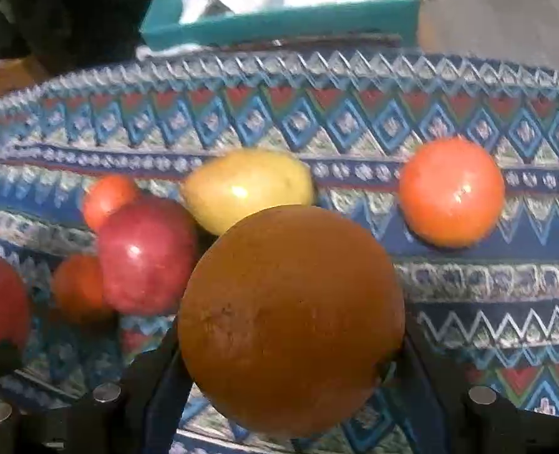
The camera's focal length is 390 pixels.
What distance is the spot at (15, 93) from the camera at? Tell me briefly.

Measured from the camera, the spot at (15, 93) is 38.8 cm away.

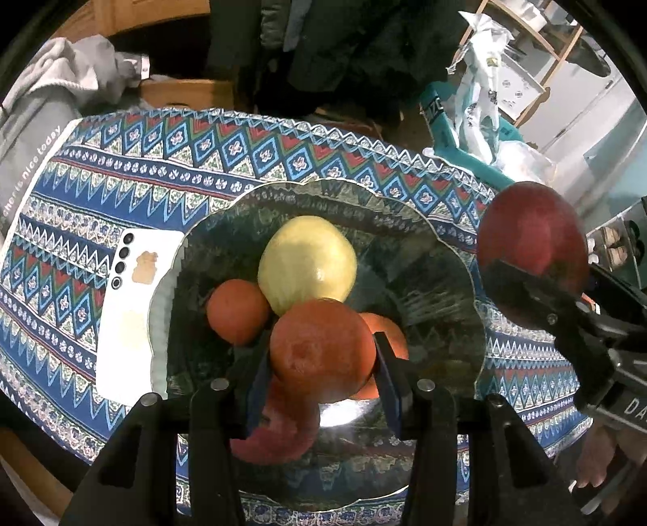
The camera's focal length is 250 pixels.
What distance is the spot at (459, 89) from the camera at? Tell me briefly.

Measured from the camera, the spot at (459, 89) is 34.4 cm away.

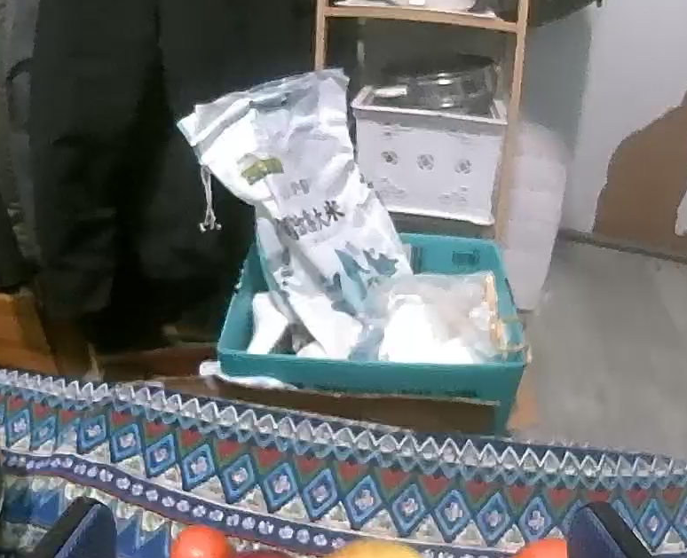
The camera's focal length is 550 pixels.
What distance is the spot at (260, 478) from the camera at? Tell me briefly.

Measured from the camera, the spot at (260, 478) is 43.1 cm away.

